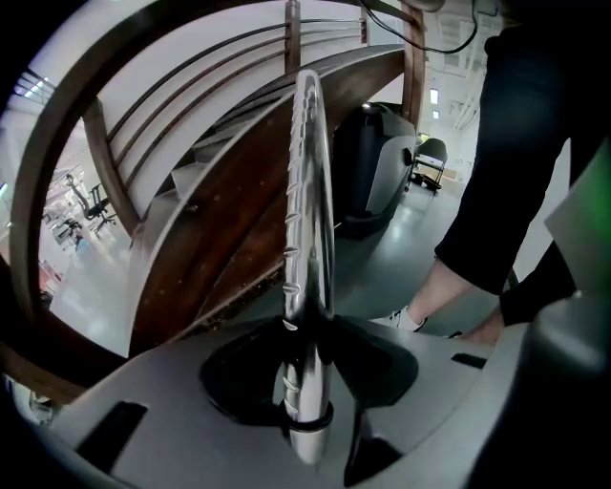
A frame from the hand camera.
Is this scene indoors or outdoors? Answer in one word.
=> Indoors
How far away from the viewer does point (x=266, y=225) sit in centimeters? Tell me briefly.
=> Close to 45.0 centimetres.
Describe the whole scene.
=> A wide-angle view shows a shiny metal rod with a ridged edge standing upright in the middle, above a grey and black base. Behind it is a curved staircase with dark wooden sides and railings, and a grey and black machine stands beside it. On the right, someone in dark trousers is partly visible, and there are chairs in the background.
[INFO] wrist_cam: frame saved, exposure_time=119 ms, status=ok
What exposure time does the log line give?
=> 119 ms
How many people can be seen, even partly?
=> One person
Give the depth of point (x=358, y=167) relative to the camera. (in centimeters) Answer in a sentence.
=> I'd estimate 55.9 centimetres.
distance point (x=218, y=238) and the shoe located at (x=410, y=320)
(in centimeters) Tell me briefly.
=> Somewhere around 63.7 centimetres.
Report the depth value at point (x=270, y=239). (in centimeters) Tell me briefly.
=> About 49.1 centimetres from the camera.
